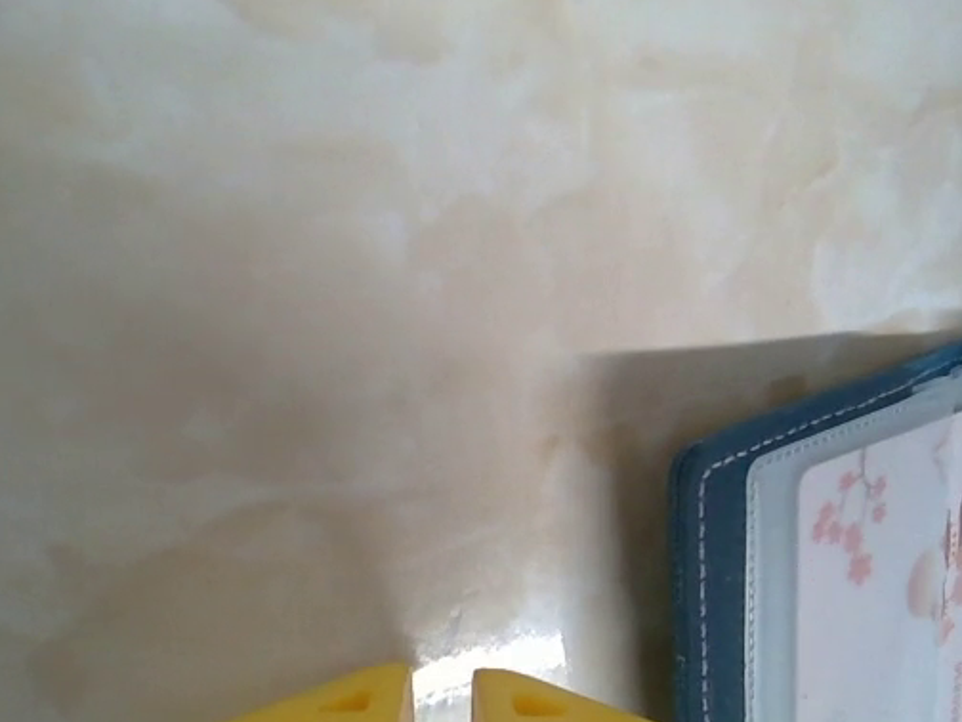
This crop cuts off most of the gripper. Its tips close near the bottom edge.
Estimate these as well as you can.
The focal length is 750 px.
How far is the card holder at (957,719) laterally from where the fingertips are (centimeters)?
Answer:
9.9cm right
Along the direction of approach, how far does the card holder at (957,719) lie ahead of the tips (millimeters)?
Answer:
approx. 35mm
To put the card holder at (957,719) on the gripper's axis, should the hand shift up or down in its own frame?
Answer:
down
